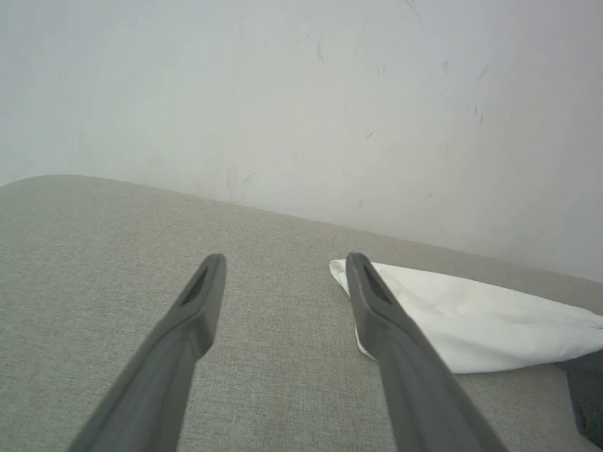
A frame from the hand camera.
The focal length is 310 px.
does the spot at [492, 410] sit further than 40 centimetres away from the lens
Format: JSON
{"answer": false}
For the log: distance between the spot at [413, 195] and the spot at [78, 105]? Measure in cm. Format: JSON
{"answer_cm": 64.0}
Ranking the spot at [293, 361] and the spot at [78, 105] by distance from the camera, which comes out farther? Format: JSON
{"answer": "spot at [78, 105]"}
